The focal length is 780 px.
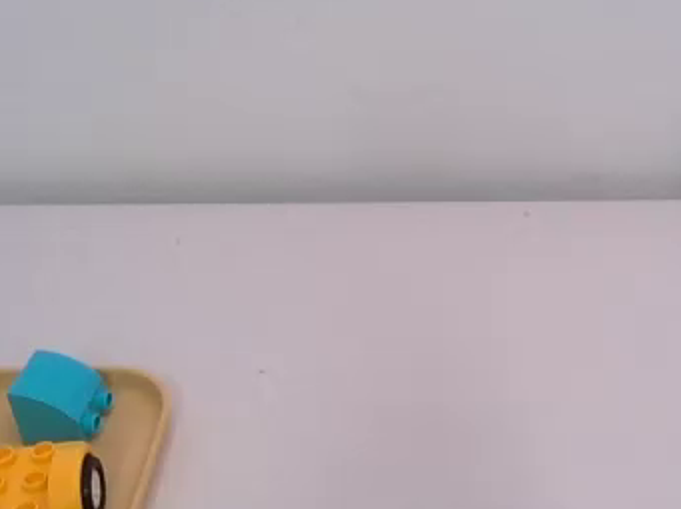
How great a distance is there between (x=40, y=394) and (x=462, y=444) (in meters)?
0.191

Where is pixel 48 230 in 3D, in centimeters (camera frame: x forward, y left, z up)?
(55.0, 19.5, 1.6)

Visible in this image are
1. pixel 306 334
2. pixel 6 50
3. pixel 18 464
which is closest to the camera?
pixel 18 464

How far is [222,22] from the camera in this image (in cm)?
53.4

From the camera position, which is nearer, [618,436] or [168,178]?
[618,436]

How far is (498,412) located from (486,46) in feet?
0.888

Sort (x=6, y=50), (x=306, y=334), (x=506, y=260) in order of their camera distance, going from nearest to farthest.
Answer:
1. (x=306, y=334)
2. (x=506, y=260)
3. (x=6, y=50)

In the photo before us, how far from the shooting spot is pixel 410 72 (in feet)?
1.783

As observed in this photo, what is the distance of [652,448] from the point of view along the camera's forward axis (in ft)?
1.139

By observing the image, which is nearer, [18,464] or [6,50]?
[18,464]

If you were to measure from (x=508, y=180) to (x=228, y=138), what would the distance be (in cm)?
20.7

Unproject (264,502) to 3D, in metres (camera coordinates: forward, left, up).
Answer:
(0.337, 0.032, -0.106)

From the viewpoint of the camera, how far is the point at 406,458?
0.353m

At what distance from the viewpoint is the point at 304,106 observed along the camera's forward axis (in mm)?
560

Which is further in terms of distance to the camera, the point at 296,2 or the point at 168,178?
the point at 168,178

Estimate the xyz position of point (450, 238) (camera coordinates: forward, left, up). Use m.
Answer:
(0.517, -0.074, 0.010)

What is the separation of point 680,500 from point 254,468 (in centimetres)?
18.8

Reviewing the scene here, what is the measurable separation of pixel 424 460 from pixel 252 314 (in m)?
0.148

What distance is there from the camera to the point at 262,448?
364 mm

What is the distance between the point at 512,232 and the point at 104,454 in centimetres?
29.3

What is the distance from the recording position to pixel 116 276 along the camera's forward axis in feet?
1.626

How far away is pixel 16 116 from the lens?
575 mm

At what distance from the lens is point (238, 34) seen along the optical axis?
538 millimetres
